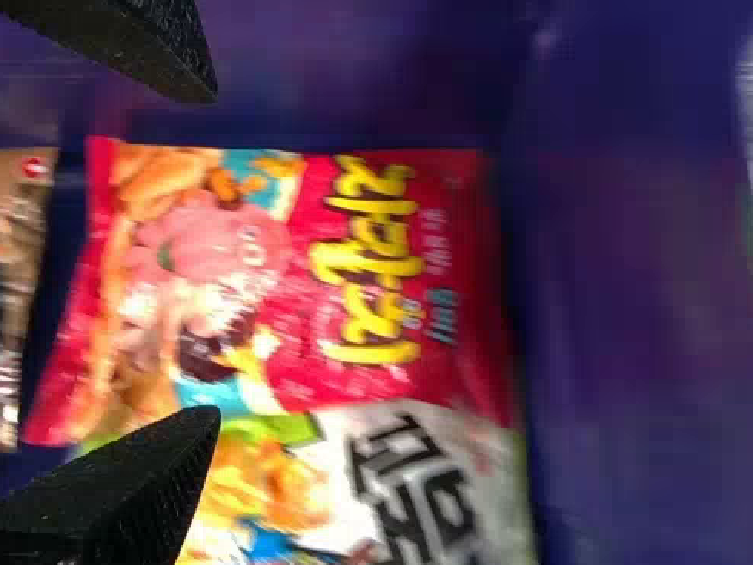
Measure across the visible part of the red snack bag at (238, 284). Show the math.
True size ≈ 22.7 cm
Endpoints: (71, 292), (496, 274)
Apparent size = sqrt((496 - 71)^2 + (292 - 274)^2) = 425 px
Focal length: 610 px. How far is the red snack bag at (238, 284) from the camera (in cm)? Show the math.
Distance from the camera = focal length * true size / apparent size = 610 * 22.7 / 425 = 32.6 cm
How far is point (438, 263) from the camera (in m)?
0.334
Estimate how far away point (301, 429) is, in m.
0.315
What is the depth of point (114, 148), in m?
0.353
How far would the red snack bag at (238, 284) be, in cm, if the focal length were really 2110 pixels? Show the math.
Distance from the camera = focal length * true size / apparent size = 2110 * 22.7 / 425 = 112.7 cm
